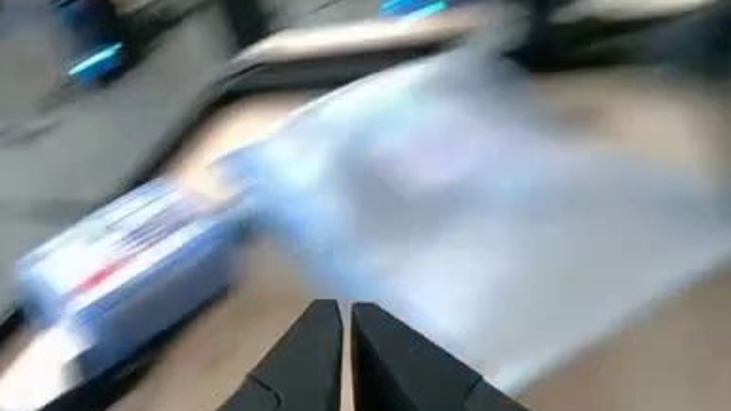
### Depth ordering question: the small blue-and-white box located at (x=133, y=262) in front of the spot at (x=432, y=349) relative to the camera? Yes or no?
No

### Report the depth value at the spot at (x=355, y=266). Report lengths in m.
Roughly 0.450 meters from the viewpoint.

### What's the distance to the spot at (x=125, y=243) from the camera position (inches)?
It's 17.8 inches away.

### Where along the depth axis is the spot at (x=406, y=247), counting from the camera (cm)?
Roughly 45.5 centimeters from the viewpoint.

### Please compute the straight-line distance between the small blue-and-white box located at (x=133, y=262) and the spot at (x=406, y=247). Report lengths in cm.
roughly 19.9 centimeters

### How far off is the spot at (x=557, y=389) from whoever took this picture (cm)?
33.6 centimeters.

